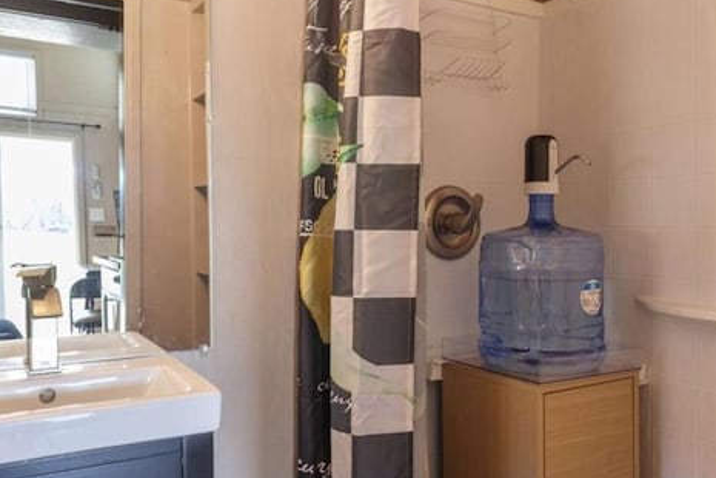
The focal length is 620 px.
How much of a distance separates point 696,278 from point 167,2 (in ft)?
4.23

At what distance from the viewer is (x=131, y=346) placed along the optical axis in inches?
49.5

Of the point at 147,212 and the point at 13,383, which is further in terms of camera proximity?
the point at 147,212

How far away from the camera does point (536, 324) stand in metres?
1.45

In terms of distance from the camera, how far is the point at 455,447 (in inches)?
58.7

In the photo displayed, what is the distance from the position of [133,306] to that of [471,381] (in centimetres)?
75

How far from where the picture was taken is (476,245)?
165 cm

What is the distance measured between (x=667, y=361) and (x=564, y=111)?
705mm

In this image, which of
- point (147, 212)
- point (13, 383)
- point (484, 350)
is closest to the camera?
point (13, 383)

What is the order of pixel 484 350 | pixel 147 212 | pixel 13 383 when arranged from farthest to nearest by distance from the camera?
pixel 484 350 → pixel 147 212 → pixel 13 383

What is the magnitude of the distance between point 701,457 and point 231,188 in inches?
47.0

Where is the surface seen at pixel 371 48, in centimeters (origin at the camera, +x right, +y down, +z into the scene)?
(3, -35, 115)

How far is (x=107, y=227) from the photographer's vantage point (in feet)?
4.03

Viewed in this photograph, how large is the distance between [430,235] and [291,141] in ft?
1.41

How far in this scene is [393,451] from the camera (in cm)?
117

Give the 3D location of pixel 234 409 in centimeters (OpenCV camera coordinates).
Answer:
(-26, 37, 134)

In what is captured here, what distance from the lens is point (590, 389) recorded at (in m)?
1.31

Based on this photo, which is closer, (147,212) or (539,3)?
(147,212)

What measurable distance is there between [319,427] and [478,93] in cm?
95

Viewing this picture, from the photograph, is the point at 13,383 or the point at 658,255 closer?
the point at 13,383

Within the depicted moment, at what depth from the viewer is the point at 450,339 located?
1.60 meters

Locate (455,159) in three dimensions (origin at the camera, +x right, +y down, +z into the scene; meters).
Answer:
(0.26, -0.21, 1.63)

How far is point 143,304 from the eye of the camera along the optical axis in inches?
50.0
